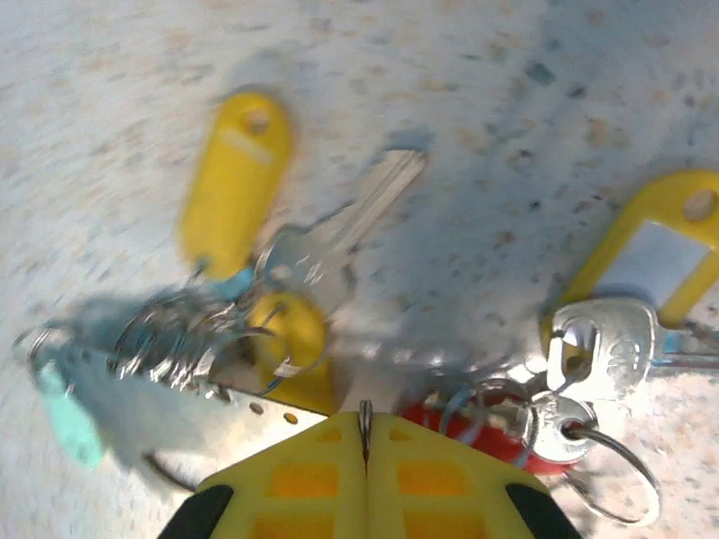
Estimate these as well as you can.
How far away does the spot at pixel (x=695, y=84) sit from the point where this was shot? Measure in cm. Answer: Looks like 7.5 centimeters.
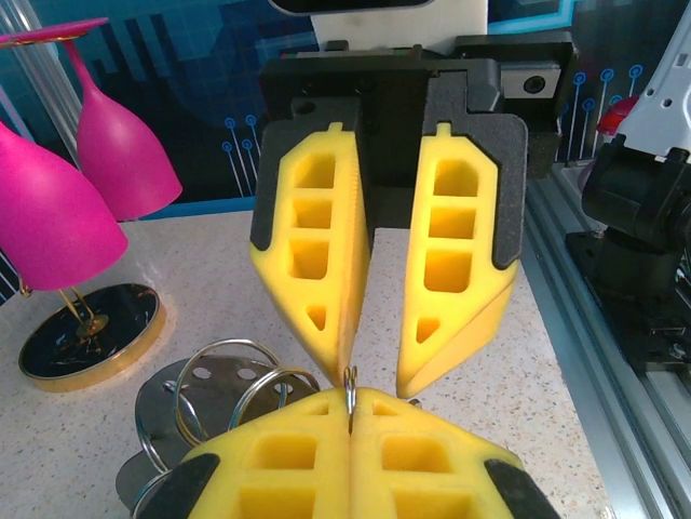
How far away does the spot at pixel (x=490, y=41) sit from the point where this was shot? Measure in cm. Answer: Looks like 12.0 centimeters.
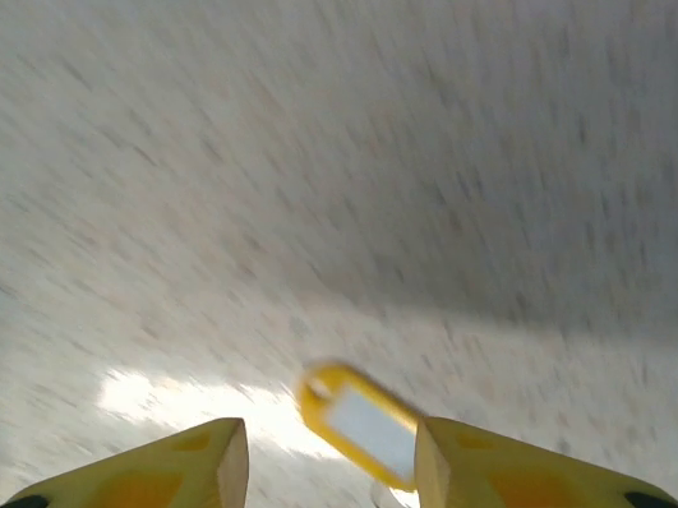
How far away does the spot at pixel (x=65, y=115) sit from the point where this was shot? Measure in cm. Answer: Looks like 15.1 centimeters.
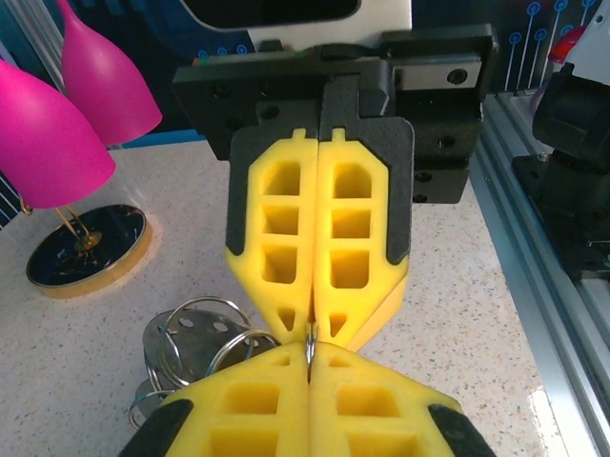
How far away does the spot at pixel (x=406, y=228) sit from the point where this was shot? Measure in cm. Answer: Looks like 9.5 centimeters.
